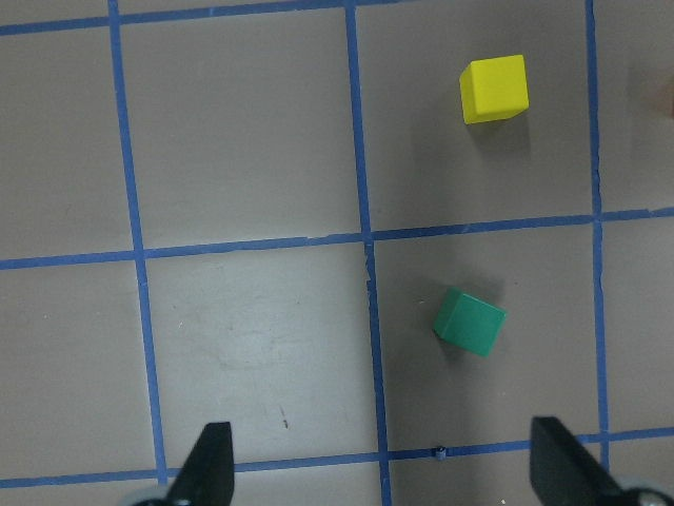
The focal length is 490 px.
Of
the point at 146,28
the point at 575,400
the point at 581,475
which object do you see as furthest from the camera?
the point at 575,400

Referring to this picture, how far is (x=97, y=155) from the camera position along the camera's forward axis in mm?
501

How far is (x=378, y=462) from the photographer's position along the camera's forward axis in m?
0.53

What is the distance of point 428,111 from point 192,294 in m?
0.31

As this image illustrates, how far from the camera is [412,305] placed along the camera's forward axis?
0.52 m

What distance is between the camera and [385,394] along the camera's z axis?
0.52 metres

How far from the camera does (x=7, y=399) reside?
518 millimetres

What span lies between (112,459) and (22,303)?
0.626 ft

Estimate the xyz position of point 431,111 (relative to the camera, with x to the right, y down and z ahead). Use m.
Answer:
(0.094, -0.147, 0.500)

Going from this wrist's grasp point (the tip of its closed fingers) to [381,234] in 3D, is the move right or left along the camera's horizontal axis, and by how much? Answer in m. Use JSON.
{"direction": "right", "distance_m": 0.031}

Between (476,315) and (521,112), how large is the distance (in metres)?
0.21

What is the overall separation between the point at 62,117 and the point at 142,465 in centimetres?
37.4

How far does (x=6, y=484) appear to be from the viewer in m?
0.53

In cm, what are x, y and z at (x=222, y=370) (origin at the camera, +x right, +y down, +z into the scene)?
(-12.4, 12.2, 51.8)

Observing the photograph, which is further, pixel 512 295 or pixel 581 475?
pixel 512 295

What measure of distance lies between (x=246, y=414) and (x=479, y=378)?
9.89 inches

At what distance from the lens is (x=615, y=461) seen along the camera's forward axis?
528 mm

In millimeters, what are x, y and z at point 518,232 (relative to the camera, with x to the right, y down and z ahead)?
(187, -24, 510)

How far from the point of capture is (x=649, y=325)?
518mm

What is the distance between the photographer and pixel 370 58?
1.627 ft

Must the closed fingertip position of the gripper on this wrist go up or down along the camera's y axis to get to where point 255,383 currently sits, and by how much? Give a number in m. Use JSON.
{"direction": "down", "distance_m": 0.079}

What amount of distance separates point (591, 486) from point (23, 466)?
60.0 cm

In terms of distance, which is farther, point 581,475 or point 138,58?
point 138,58

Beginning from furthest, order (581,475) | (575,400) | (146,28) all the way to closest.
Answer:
(575,400) > (146,28) > (581,475)

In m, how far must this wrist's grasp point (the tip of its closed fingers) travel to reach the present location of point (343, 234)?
0.36

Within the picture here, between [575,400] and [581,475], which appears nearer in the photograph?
[581,475]

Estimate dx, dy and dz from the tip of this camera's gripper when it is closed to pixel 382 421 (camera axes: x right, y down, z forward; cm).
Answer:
(3.4, 12.0, 36.3)
